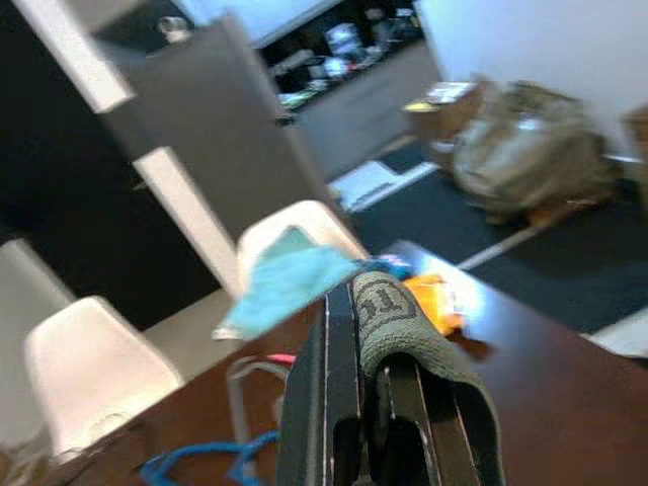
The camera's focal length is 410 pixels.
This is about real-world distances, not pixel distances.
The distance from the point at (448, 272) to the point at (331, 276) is 14.3 inches.
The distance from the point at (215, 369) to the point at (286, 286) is 10.9 inches.
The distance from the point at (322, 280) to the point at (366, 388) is 31.8 inches.
